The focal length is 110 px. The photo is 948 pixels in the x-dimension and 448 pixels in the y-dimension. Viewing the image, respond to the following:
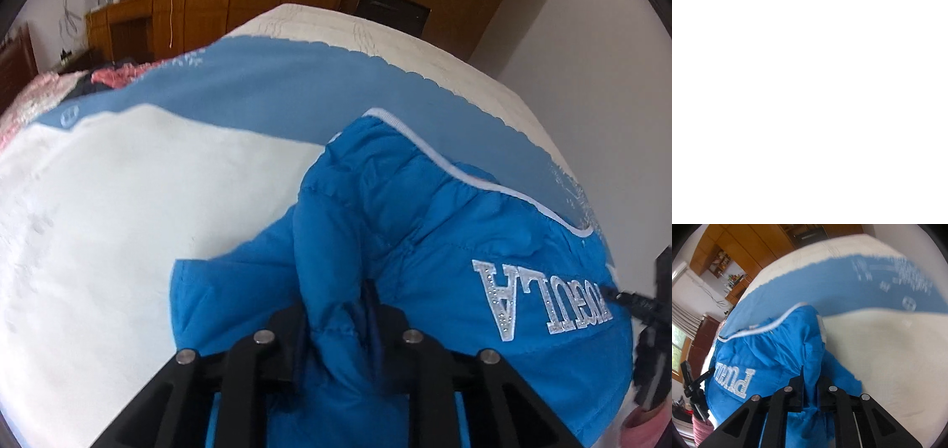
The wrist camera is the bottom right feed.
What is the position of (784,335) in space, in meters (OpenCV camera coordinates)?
(-0.035, -0.009, 0.145)

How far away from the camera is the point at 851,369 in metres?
0.135

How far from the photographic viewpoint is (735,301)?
6.953ft

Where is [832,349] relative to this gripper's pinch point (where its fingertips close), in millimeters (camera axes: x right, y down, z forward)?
(32, -25, 31)

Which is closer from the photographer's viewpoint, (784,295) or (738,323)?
(784,295)

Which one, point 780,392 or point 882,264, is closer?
point 780,392

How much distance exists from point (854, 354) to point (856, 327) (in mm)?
46

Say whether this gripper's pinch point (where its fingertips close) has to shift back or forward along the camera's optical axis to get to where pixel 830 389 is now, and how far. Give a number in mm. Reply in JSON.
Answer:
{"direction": "back", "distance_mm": 54}

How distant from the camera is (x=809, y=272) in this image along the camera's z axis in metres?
0.304

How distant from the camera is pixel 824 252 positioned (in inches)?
14.05

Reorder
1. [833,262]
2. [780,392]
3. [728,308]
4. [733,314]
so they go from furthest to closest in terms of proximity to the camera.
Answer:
[728,308] → [733,314] → [833,262] → [780,392]

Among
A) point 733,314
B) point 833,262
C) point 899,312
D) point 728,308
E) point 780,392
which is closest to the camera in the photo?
point 780,392

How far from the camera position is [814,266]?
1.022 feet

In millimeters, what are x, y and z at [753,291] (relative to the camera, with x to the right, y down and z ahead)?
(-315, -276, 482)

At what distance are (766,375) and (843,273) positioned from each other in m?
0.294

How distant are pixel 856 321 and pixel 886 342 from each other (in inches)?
2.36

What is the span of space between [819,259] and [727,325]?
1.848 ft

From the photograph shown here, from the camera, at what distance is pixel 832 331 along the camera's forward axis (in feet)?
0.569

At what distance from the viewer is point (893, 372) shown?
106 mm

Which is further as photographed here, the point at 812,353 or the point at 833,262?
the point at 833,262

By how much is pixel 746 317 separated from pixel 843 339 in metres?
0.370

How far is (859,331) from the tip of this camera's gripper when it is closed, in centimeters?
9.4

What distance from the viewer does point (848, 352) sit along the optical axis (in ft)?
0.483

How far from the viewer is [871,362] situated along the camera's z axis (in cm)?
12.7

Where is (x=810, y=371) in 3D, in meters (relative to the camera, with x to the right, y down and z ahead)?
(0.000, 0.026, 0.091)

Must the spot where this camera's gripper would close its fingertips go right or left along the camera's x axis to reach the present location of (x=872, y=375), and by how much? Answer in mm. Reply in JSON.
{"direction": "right", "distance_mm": 82}

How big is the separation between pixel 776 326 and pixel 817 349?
86 mm
